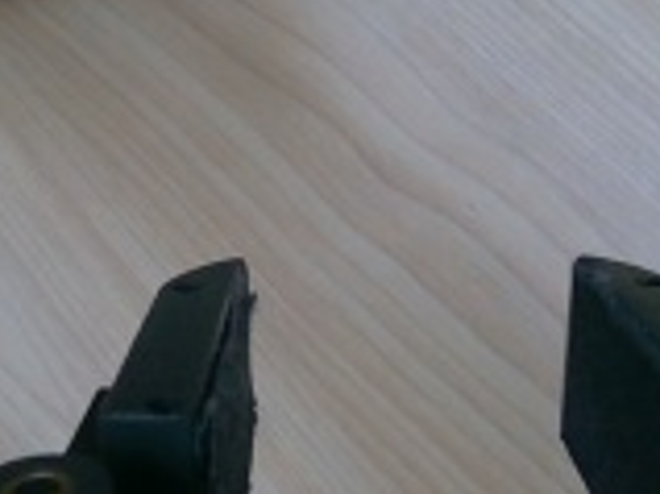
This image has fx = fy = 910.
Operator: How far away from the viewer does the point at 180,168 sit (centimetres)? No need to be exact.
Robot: The depth is 26 centimetres.
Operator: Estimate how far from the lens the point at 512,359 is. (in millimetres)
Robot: That's 238 millimetres.
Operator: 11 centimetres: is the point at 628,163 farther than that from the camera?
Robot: yes
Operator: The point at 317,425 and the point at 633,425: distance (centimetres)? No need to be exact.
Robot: Roughly 16 centimetres in a straight line.
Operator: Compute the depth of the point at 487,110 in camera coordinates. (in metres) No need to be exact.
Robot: It's 0.25 metres away.
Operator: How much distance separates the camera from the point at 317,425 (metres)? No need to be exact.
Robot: The camera is 0.24 metres from the point at 317,425.
